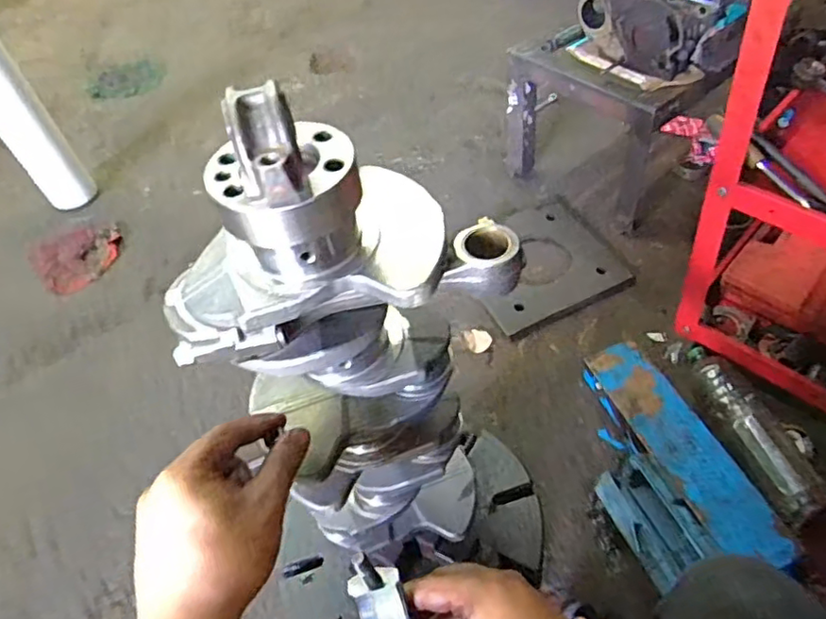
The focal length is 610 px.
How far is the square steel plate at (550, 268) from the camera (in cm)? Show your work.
Opposite edges: (489, 314), (621, 252)
Physical size: about 31.3 cm
Apparent size = sqrt((621 - 489)^2 + (314 - 252)^2) = 146 px
Distance from the camera = focal length * physical size / apparent size = 610 * 31.3 / 146 = 130.8 cm
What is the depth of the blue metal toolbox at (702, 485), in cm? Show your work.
Opposite edges: (622, 343), (777, 569)
Physical size: about 42.9 cm
Apparent size = sqrt((777 - 622)^2 + (569 - 343)^2) = 274 px
Distance from the camera = focal length * physical size / apparent size = 610 * 42.9 / 274 = 95.5 cm
